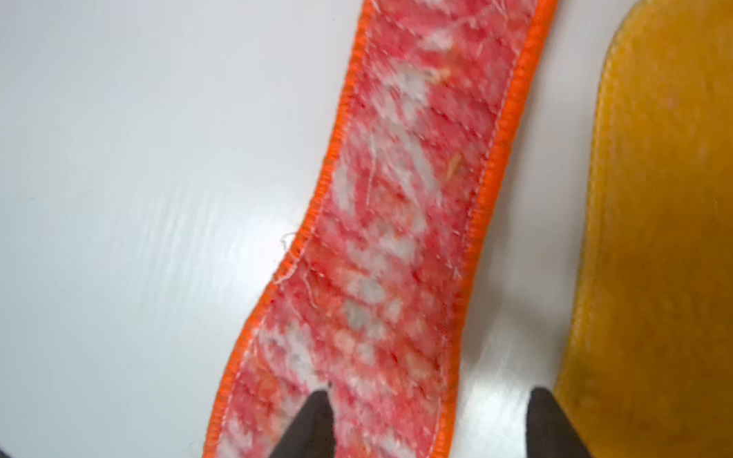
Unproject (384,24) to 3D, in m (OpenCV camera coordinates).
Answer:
(0.006, -0.056, 0.130)

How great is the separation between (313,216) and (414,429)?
65 mm

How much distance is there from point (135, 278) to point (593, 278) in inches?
6.11

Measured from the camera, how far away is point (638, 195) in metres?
0.113

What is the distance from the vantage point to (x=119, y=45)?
17.3cm

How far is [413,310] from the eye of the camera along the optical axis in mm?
137

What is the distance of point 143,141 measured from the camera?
0.174 m

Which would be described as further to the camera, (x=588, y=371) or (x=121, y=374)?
(x=121, y=374)

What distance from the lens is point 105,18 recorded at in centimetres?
17.4

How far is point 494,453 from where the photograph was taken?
14.4 centimetres

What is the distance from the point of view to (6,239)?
0.204 meters

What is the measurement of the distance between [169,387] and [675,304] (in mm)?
165

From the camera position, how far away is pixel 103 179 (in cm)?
18.3

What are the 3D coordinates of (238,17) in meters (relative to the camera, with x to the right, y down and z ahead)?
(-0.042, -0.067, 0.154)

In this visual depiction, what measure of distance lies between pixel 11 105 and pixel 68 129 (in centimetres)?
3.0

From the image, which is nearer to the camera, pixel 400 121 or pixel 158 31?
pixel 400 121

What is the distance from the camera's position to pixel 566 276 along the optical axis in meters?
0.129

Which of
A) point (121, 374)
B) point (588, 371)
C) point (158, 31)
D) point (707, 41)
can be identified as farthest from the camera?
point (121, 374)

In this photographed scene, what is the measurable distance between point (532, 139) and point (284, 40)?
0.277 feet

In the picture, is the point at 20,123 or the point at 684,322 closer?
the point at 684,322

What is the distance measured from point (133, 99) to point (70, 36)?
3.7cm

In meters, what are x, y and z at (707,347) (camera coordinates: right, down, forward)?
(0.087, 0.028, 0.113)

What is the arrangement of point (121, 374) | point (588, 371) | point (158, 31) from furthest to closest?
1. point (121, 374)
2. point (158, 31)
3. point (588, 371)
